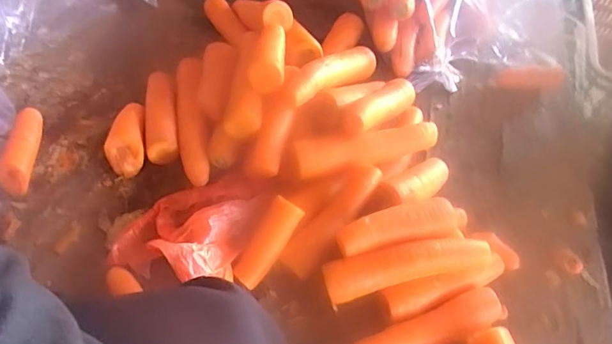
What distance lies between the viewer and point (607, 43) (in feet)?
4.346

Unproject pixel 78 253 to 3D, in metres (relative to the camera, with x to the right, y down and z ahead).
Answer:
(-0.245, 0.088, 0.536)

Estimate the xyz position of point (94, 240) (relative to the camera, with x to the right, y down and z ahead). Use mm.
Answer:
(-233, 75, 548)

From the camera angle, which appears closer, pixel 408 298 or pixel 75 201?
pixel 408 298

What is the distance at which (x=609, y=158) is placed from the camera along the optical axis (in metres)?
0.898

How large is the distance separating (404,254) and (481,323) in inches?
3.98

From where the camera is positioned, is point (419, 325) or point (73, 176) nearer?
point (419, 325)

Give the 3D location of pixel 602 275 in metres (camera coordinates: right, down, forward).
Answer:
(0.343, 0.120, 0.576)

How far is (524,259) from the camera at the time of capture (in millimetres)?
583

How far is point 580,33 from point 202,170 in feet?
2.428

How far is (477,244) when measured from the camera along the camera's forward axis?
51.1 cm

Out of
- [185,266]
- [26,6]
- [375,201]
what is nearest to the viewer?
[185,266]

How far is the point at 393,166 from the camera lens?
2.006 ft

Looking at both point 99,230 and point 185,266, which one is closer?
point 185,266

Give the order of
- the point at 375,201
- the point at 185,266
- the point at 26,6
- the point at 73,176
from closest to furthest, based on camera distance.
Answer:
1. the point at 185,266
2. the point at 375,201
3. the point at 73,176
4. the point at 26,6

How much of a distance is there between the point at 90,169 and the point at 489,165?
522mm

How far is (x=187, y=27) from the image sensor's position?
2.537 ft

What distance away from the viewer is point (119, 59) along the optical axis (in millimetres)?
726

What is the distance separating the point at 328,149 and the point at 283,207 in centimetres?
10.6

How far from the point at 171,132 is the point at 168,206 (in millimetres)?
100

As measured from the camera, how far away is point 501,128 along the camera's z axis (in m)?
0.726

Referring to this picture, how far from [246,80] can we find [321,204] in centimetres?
17.1

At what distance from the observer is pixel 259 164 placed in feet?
1.912
